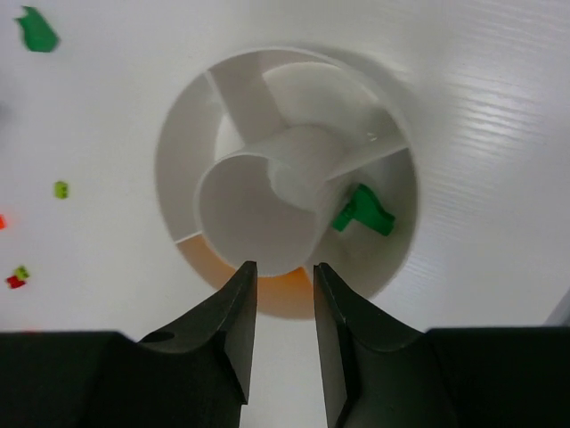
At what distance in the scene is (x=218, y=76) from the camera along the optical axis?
6.92 inches

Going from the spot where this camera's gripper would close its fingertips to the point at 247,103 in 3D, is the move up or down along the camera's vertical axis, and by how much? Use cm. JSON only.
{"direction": "up", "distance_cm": 8.6}

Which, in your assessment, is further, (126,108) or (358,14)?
(126,108)

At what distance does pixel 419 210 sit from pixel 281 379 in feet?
0.881

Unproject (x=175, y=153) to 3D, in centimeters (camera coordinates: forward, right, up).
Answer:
(21.0, -6.9, 3.9)

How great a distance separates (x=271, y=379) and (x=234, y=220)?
0.780 ft

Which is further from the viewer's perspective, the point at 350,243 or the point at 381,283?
the point at 350,243

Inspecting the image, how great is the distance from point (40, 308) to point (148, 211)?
9.88 inches

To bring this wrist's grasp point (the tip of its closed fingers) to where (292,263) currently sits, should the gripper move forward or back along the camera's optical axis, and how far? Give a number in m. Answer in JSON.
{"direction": "forward", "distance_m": 0.021}

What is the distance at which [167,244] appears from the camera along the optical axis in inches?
13.48

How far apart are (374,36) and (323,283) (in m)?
0.183

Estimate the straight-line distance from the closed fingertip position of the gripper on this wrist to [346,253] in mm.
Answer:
116

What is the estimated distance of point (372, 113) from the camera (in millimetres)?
228

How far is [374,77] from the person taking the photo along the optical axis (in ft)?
0.766

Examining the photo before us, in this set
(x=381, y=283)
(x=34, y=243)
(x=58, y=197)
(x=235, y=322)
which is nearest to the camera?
(x=235, y=322)

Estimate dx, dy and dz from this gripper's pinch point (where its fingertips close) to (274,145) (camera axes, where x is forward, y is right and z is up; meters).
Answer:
(0.022, -0.005, 0.057)

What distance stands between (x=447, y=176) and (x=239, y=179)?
0.471ft

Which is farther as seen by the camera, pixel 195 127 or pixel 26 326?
pixel 26 326

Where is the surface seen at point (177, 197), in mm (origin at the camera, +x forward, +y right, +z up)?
(219, -71, 13)

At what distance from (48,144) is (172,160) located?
0.218 metres

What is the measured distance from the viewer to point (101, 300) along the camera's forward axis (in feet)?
1.324

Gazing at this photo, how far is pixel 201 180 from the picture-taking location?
0.164m

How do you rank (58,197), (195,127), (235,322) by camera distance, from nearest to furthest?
(235,322)
(195,127)
(58,197)

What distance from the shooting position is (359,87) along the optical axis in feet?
0.740

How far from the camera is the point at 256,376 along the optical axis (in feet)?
1.219

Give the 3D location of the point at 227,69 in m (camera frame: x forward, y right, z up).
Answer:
(0.180, -0.033, 0.076)

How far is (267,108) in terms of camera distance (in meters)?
0.222
